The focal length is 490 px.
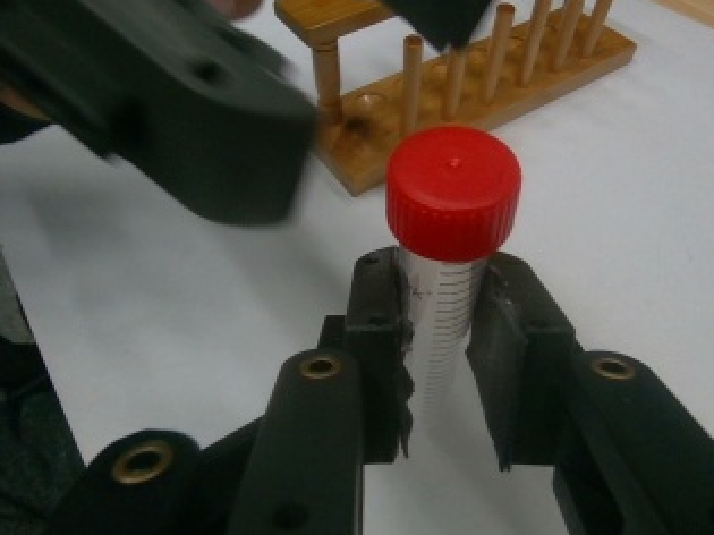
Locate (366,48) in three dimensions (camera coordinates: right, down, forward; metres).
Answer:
(0.007, -0.165, 0.370)

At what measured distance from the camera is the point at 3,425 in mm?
278

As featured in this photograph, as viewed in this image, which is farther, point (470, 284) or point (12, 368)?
point (12, 368)

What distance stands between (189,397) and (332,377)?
0.541 feet

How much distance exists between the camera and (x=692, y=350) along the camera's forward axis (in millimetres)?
215

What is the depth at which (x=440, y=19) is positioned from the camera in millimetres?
105

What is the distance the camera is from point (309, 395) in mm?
65

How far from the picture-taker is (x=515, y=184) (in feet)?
0.20

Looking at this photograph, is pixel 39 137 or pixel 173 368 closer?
pixel 173 368

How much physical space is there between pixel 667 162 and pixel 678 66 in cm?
10.9

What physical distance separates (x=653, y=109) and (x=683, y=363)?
18.7 centimetres

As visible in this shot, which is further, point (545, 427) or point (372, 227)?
point (372, 227)

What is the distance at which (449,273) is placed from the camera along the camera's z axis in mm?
73

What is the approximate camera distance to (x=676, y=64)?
34.1 centimetres

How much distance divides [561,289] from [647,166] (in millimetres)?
113

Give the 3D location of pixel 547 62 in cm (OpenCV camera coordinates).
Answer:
(12.6, -13.6, 31.6)

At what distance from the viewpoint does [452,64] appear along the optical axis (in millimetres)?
261
